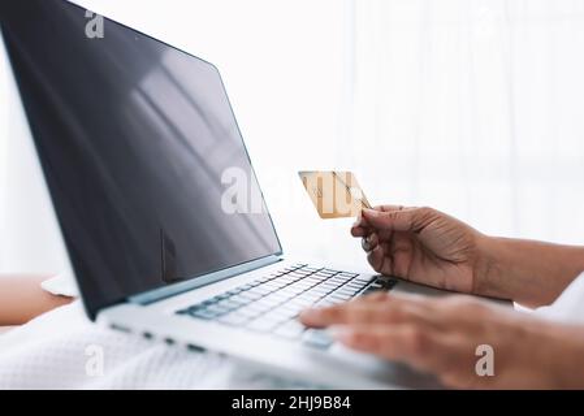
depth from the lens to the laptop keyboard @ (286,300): 0.505 meters
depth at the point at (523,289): 0.705 meters
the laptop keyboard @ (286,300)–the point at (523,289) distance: 0.356 meters
